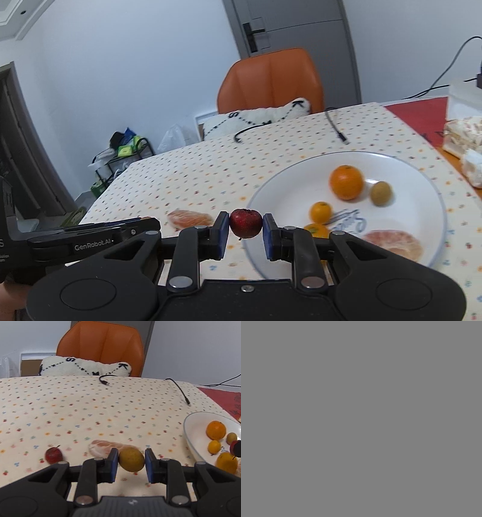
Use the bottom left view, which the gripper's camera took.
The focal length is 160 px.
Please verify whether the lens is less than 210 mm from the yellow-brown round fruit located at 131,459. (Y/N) Y
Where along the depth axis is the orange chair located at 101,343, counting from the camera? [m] 0.840 m
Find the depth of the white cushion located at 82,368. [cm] 76.2 cm
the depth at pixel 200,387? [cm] 62.8 cm
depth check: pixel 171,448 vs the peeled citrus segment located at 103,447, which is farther pixel 171,448
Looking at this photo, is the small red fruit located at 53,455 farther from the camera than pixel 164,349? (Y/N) N
